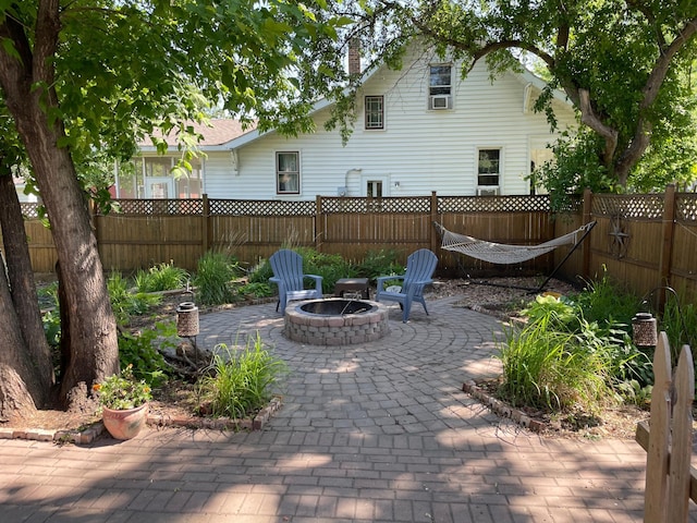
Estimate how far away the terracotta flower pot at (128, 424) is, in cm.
304.7
